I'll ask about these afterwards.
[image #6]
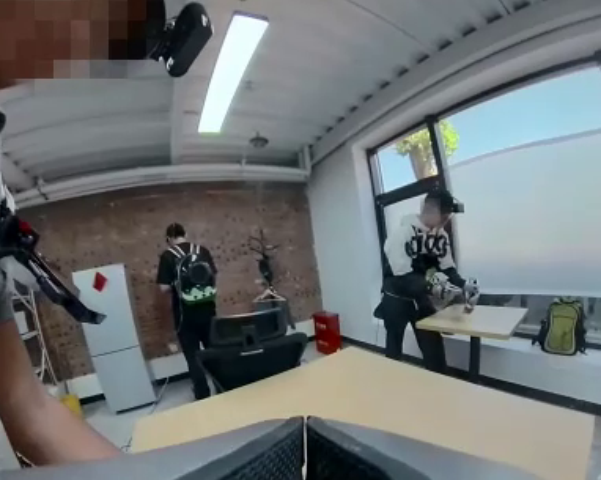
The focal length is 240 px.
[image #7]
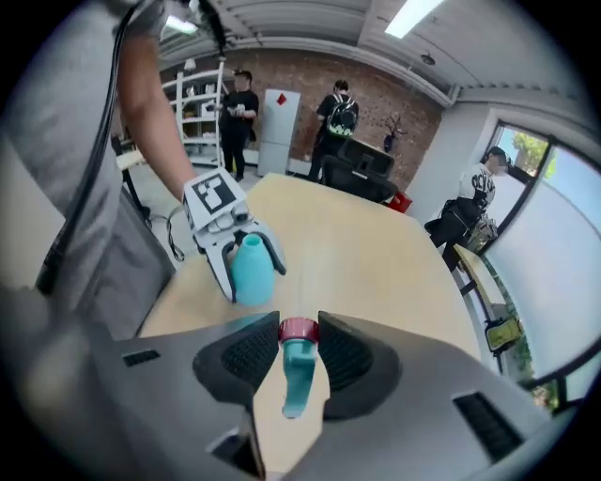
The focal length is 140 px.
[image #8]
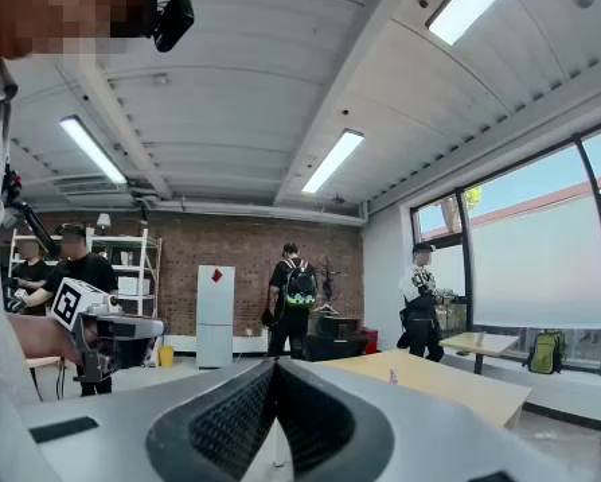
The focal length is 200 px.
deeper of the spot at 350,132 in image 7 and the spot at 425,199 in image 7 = spot at 425,199 in image 7
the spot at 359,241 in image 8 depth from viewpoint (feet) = 13.7
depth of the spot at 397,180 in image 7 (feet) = 8.3
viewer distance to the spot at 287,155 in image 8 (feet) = 8.2
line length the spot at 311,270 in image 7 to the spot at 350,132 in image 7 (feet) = 5.7
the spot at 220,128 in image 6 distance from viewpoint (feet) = 6.8
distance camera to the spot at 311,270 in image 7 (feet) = 1.2
